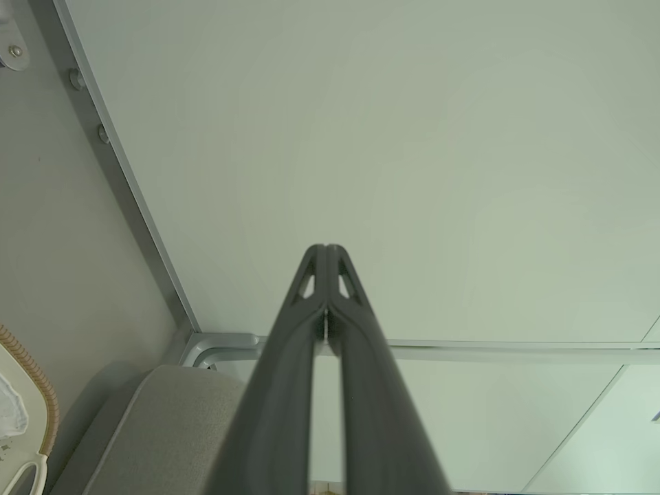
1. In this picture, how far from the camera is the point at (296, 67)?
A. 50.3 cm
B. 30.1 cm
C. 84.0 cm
A
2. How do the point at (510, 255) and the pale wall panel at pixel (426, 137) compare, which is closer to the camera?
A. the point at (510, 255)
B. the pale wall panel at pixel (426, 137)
B
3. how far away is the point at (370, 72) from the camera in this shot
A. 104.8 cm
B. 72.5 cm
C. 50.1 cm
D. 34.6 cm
C
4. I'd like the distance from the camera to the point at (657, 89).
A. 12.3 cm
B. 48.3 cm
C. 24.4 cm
B
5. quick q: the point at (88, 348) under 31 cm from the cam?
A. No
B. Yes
A
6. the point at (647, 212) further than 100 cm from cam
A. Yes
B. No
B
